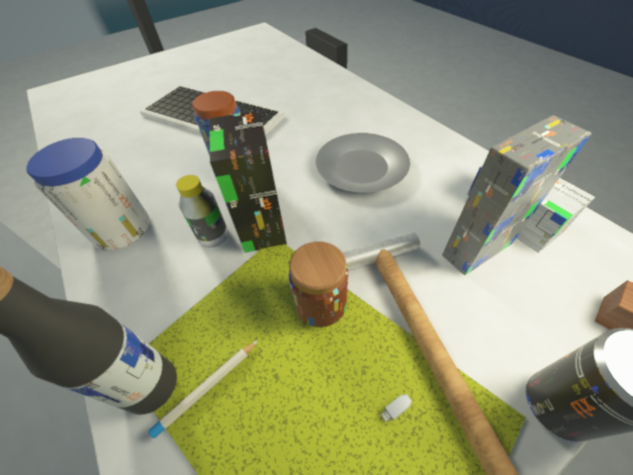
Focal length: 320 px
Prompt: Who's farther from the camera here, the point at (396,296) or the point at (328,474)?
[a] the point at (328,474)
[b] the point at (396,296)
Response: [b] the point at (396,296)

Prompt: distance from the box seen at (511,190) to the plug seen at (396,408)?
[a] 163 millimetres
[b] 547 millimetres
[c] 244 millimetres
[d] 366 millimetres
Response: [c] 244 millimetres

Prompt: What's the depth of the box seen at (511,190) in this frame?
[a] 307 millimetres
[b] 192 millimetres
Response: [a] 307 millimetres

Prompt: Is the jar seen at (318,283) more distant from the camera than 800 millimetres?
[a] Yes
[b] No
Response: [b] No

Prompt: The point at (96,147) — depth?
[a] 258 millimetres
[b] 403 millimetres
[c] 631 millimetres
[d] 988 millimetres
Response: [b] 403 millimetres

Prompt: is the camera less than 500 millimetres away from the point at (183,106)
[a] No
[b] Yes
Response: [a] No

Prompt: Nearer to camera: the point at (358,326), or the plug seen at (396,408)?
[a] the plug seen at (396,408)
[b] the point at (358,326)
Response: [a] the plug seen at (396,408)

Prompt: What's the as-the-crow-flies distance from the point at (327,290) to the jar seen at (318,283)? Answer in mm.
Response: 12 millimetres.

